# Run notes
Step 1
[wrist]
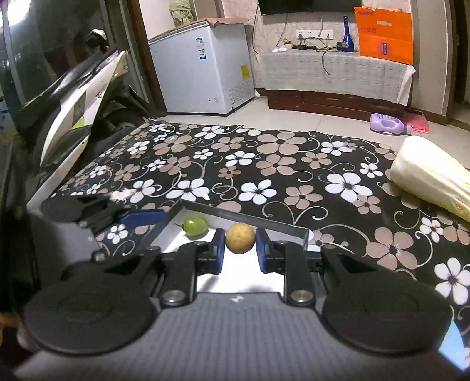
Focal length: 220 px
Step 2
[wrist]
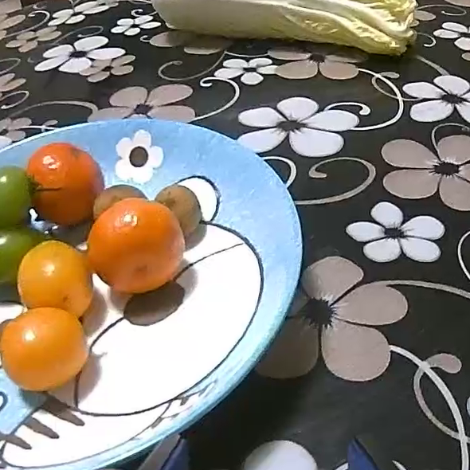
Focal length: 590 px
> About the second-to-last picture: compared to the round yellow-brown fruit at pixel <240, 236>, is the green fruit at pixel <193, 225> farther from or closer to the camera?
Farther.
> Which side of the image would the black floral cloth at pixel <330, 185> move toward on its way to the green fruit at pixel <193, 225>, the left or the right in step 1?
Left.
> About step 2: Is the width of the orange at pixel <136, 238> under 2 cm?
Nope.
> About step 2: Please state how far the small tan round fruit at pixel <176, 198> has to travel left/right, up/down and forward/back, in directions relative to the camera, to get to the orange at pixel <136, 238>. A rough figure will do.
Left 1 cm, down 2 cm, back 3 cm.
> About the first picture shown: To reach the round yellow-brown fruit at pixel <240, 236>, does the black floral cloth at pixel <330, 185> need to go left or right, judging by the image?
Left.
